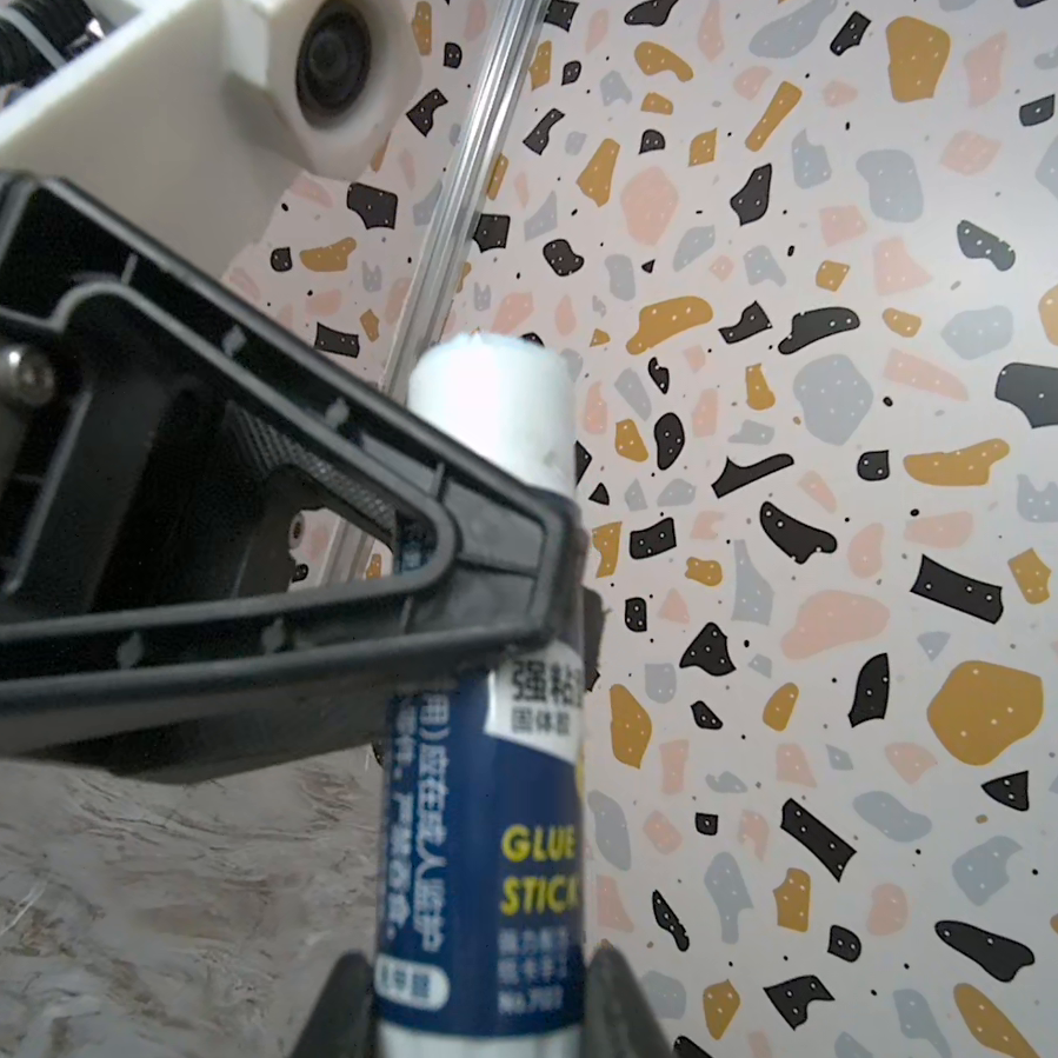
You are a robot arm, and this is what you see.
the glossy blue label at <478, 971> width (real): 2.0 centimetres.
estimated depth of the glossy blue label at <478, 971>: 7.4 centimetres.
